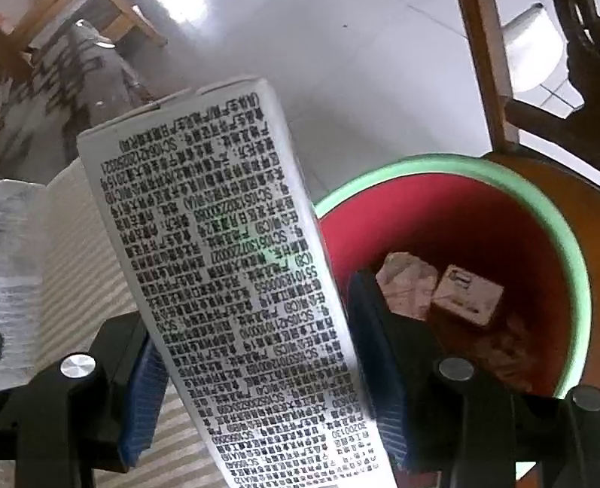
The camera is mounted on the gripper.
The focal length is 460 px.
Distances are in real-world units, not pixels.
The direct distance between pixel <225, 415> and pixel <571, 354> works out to 22.4 cm.
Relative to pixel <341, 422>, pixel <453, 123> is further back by 100.5 cm.
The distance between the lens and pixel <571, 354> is 23.3 cm.
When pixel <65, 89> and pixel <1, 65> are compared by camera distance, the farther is pixel <1, 65>.
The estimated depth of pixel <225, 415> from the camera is 9.4 cm.
